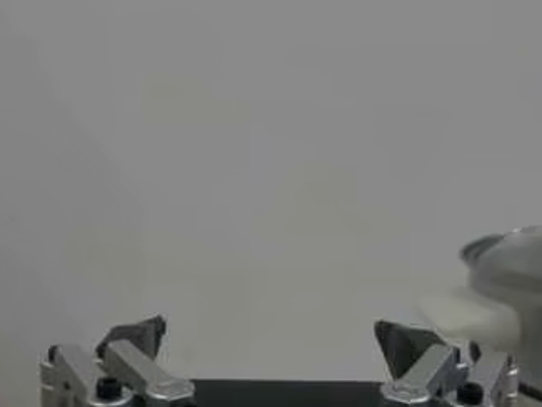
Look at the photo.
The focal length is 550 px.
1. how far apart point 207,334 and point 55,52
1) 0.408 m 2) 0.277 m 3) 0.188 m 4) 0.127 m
1)
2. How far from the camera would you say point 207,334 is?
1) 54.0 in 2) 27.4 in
2)
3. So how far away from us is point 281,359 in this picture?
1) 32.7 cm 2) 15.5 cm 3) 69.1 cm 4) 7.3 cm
3)
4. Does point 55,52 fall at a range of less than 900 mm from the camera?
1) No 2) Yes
2)
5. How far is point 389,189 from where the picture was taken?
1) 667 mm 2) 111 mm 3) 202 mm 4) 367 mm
1)
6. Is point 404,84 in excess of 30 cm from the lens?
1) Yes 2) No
1)
